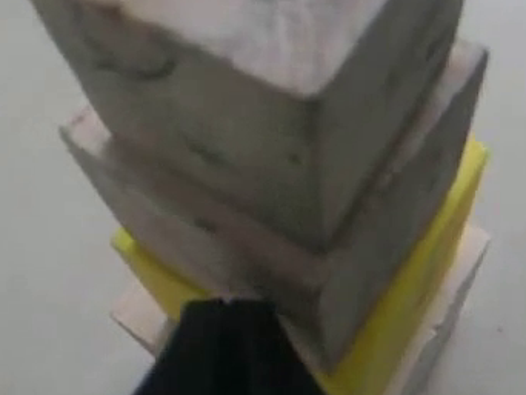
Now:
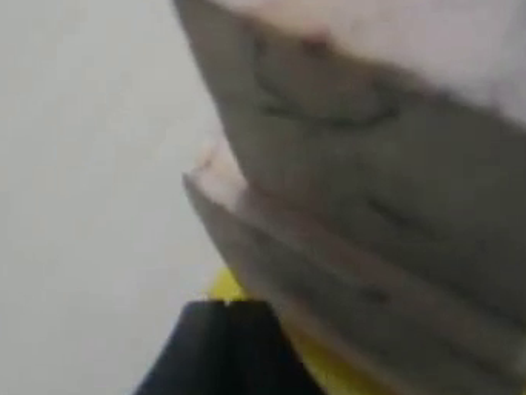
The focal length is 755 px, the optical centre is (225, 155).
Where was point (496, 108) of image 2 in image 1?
[228, 59]
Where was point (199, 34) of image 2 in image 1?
[39, 1]
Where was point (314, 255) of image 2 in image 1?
[163, 190]
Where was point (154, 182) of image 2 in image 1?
hidden
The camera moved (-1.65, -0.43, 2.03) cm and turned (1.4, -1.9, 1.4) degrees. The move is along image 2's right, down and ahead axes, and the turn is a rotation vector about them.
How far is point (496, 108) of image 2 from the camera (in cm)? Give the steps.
Match in image 1: (228, 59)
Lens distortion: small
Without the rotation = (228, 59) rotated by (-1.4, 1.9, -1.4) degrees = (251, 77)
Disparity in x = 251 - 496 = -245 px
Pixels from centre = 251 - 225 = 26 px
Depth = (focal length · move right - pixels from centre · move ahead) / disparity = (755 · (-1.65) - 26 · 2.03) / (-245) = (-1245.75 - 52.78) / (-245) = -1298.53 / (-245) = 5.3 cm
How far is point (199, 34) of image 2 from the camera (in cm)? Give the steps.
Match in image 1: (39, 1)
Lens distortion: small
Without the rotation = (39, 1) rotated by (-1.4, 1.9, -1.4) degrees = (63, 25)
Disparity in x = 63 - 199 = -136 px
Pixels from centre = 63 - 225 = -162 px
Depth = (focal length · move right - pixels from centre · move ahead) / disparity = (755 · (-1.65) - (-162) · 2.03) / (-136) = (-1245.75 - (-328.86)) / (-136) = -916.89 / (-136) = 6.7 cm
